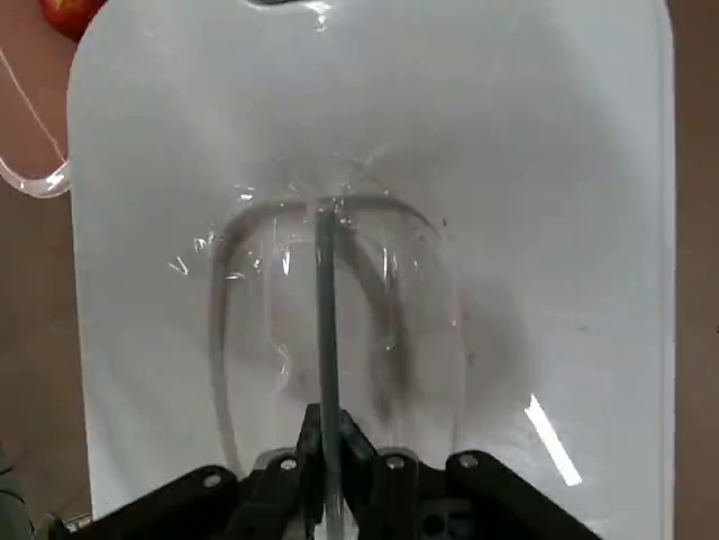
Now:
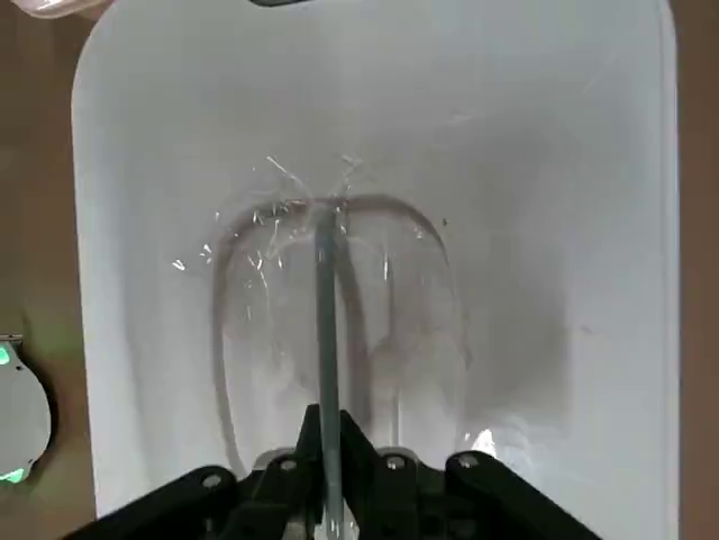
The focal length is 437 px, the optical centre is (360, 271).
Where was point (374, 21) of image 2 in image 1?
[380, 67]
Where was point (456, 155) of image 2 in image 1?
[519, 166]
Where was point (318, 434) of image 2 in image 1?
on the gripper
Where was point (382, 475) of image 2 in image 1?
on the gripper
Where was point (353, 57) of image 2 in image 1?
[370, 111]
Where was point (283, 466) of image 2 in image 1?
on the gripper
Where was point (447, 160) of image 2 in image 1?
[511, 175]
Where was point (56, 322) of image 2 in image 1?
hidden
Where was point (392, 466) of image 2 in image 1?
on the gripper
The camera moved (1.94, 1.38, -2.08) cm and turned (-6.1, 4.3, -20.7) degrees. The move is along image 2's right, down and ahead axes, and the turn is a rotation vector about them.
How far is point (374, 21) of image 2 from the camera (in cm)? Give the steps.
Same point in image 1: (380, 67)
Lens distortion: small
With the camera's turn undone = (380, 67) rotated by (6.1, -4.3, 20.7) degrees = (431, 26)
Parallax in x = 431 - 374 = 57 px
Pixels from centre = 431 - 360 = 71 px
Depth = (focal length * move right - pixels from centre * move ahead) / parallax = (437 * 1.94 - 71 * (-2.08)) / 57 = (847.78 - (-147.68)) / 57 = 995.46 / 57 = 17.5 cm
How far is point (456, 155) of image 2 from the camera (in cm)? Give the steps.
Same point in image 1: (519, 166)
Lens distortion: small
With the camera's turn undone = (519, 166) rotated by (6.1, -4.3, 20.7) degrees = (521, 178)
Parallax in x = 521 - 456 = 65 px
Pixels from centre = 521 - 360 = 161 px
Depth = (focal length * move right - pixels from centre * move ahead) / parallax = (437 * 1.94 - 161 * (-2.08)) / 65 = (847.78 - (-334.88)) / 65 = 1182.66 / 65 = 18.2 cm
